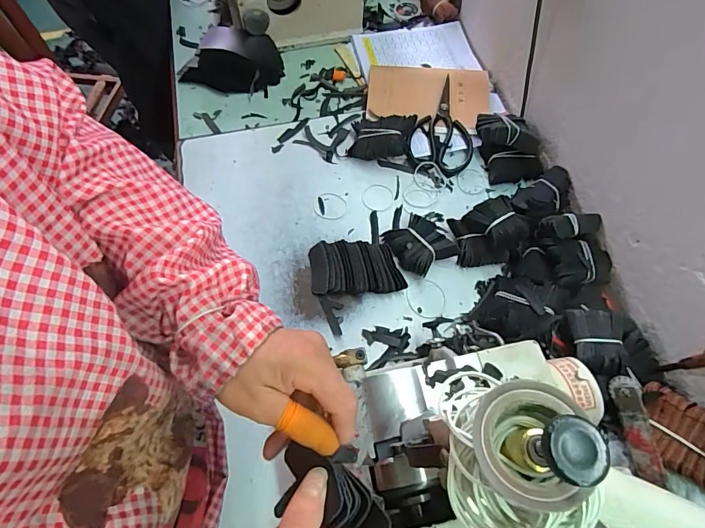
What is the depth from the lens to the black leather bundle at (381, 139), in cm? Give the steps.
Edge pixels: (354, 129), (415, 129)
Actual span across the view ~ 9.5 cm
Apparent span = 415 - 354 = 61 px
Focal length ~ 420 px
Distance from the camera = focal length * actual span / apparent span = 420 * 9.5 / 61 = 65.4 cm
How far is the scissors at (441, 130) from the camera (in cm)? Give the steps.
Edge pixels: (446, 76), (446, 180)
Actual span across the view ~ 16.7 cm
Apparent span = 180 - 76 = 104 px
Distance from the camera = focal length * actual span / apparent span = 420 * 16.7 / 104 = 67.4 cm
